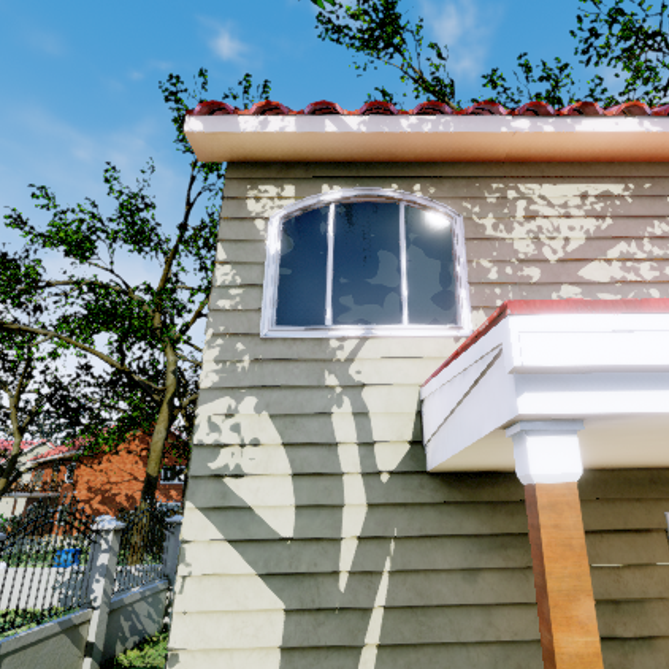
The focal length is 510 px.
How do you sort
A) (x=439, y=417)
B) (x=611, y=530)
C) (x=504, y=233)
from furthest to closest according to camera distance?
(x=504, y=233) → (x=611, y=530) → (x=439, y=417)

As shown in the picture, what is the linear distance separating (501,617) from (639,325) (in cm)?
347

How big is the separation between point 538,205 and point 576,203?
1.35 ft

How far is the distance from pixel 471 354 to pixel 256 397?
118 inches

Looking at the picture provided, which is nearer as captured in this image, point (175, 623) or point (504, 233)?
point (175, 623)

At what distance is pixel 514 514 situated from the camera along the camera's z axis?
4.22 m

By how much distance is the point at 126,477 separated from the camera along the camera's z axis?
44.2 meters

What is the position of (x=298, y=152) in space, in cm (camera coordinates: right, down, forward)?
(-36, -194, 532)

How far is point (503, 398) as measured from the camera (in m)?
1.62

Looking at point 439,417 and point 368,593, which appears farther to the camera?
point 368,593

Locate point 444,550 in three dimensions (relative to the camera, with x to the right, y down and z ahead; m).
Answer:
(0.91, 1.75, 4.19)

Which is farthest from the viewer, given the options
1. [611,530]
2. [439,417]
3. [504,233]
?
[504,233]

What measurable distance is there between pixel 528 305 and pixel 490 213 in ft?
13.0

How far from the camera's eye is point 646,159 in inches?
201

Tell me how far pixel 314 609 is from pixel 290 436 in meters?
1.34

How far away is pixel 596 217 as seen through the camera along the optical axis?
498 cm

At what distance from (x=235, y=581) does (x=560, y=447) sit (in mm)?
3500

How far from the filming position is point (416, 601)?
13.4ft

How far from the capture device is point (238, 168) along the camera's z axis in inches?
216

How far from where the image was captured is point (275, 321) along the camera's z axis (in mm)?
4954

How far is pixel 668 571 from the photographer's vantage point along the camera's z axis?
3978 millimetres

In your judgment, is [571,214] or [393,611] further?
[571,214]

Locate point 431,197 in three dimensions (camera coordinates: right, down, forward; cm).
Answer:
(104, -147, 521)
